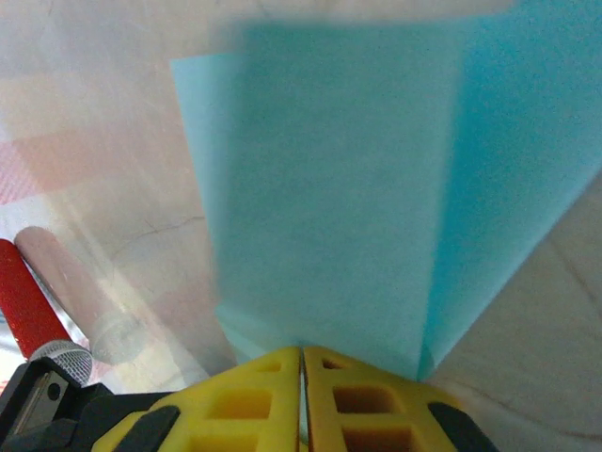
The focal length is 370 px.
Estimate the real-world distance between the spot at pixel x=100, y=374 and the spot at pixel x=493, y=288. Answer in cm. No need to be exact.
40 centimetres or so.
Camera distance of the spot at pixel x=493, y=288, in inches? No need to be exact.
Roughly 2 inches from the viewpoint.
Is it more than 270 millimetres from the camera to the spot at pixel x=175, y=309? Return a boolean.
false
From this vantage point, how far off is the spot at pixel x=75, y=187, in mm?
Roughly 178 millimetres from the viewpoint.
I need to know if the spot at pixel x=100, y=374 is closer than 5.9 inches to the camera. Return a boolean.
false
